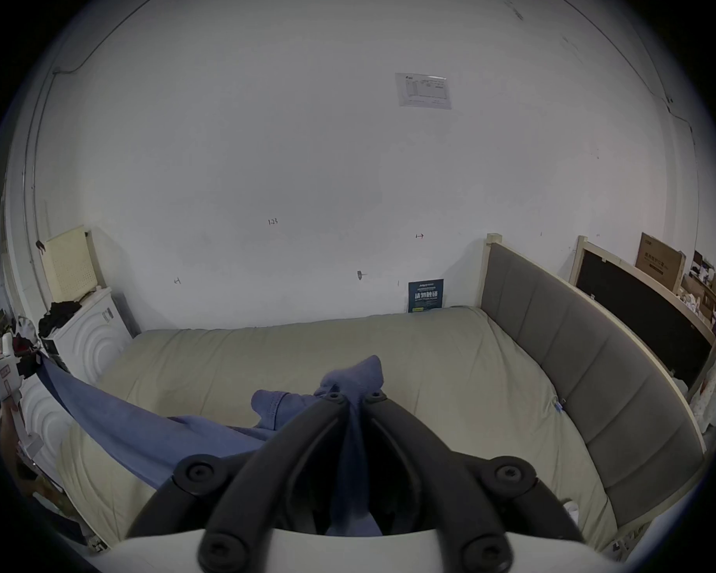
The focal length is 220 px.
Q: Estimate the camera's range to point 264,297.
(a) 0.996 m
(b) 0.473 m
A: a
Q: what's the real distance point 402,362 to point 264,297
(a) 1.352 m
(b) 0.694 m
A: b
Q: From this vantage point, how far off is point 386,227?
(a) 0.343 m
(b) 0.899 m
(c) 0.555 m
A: b
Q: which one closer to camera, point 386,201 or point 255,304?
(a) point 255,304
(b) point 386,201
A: b
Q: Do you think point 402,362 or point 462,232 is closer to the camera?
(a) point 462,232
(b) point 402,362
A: b
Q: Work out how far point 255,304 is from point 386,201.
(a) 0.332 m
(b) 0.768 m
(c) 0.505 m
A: b
